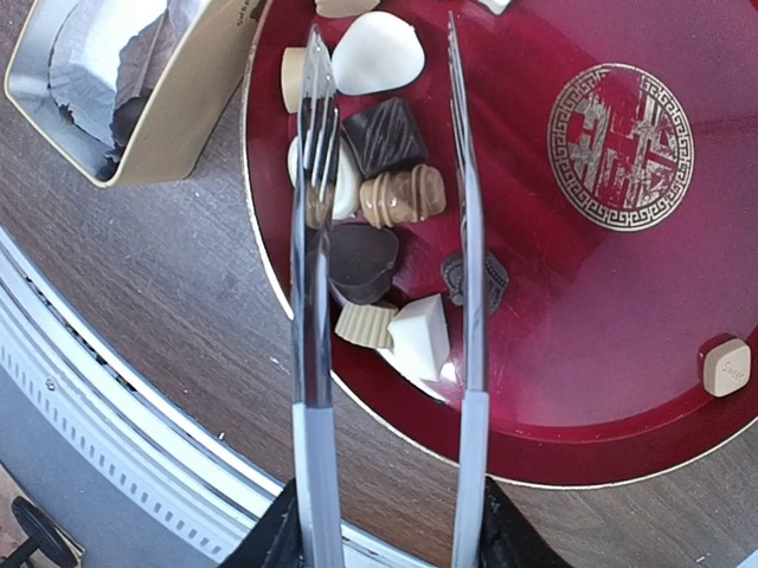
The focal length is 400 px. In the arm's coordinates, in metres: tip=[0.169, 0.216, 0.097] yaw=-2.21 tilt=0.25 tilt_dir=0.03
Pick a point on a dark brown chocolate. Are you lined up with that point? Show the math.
Dark brown chocolate: pixel (383, 135)
Spot straight below the gripper: (420, 361)
Error right in the image ≈ -0.010 m
Error up in the image ≈ 0.094 m
Image right, in the arm's axes = (cos(yaw), sin(yaw)) = (cos(-2.21), sin(-2.21)) = (-0.597, -0.803)
Image up, in the arm's axes = (-sin(yaw), cos(yaw)) = (0.803, -0.597)
Move = error right × image right + error up × image up = -0.010 × (-0.597, -0.803) + 0.094 × (0.803, -0.597) = (0.081, -0.048) m
New position = tip + move = (0.169, 0.216) + (0.081, -0.048) = (0.250, 0.168) m
Length of the move = √(0.081² + (-0.048)²) = 0.094 m
Lined up (within 0.02 m)? 0.094 ≥ 0.02, so no
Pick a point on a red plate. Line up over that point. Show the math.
Red plate: pixel (614, 107)
Spot straight below the gripper: (420, 361)
Error right in the image ≈ 0.082 m
Error up in the image ≈ 0.111 m
Image right, in the arm's axes = (cos(yaw), sin(yaw)) = (cos(-2.21), sin(-2.21)) = (-0.597, -0.803)
Image up, in the arm's axes = (-sin(yaw), cos(yaw)) = (0.803, -0.597)
Move = error right × image right + error up × image up = 0.082 × (-0.597, -0.803) + 0.111 × (0.803, -0.597) = (0.040, -0.132) m
New position = tip + move = (0.169, 0.216) + (0.040, -0.132) = (0.209, 0.084) m
Length of the move = √(0.040² + (-0.132)²) = 0.138 m
Already lined up (within 0.02 m)? 0.138 ≥ 0.02, so no
